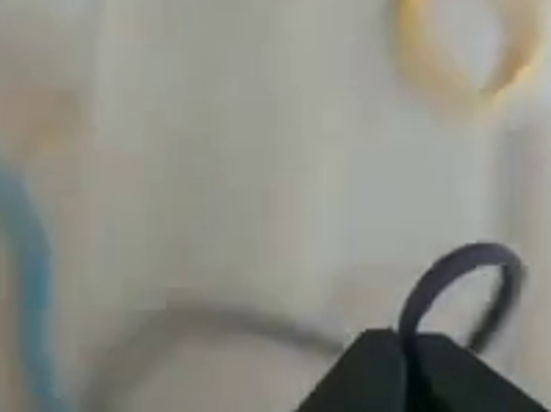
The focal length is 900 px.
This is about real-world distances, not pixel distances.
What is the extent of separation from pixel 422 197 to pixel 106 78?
2.67 inches

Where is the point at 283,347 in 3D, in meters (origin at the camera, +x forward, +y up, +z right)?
(0.171, -0.027, 0.002)

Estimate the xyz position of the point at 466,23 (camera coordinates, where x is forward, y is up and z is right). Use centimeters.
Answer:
(19.8, 4.0, 4.3)

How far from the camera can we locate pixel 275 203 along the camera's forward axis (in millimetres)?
175

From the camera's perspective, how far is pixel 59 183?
0.529 feet

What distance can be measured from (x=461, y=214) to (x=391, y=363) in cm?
10.1

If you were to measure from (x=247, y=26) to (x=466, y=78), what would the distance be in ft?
0.166

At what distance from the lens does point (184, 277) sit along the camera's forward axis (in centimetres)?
16.6

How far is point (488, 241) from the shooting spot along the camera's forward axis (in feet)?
0.626

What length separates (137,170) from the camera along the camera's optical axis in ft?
0.546

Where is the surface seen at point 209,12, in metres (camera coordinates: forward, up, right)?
(0.176, 0.037, -0.012)

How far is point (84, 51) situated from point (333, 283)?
0.064 metres

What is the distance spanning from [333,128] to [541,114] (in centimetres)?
5.3

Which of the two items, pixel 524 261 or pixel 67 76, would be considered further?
pixel 524 261

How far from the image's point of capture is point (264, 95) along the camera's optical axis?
7.00 inches

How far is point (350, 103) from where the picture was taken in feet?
0.604

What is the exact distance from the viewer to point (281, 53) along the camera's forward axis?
0.181 m

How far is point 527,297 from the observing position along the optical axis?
19.2cm
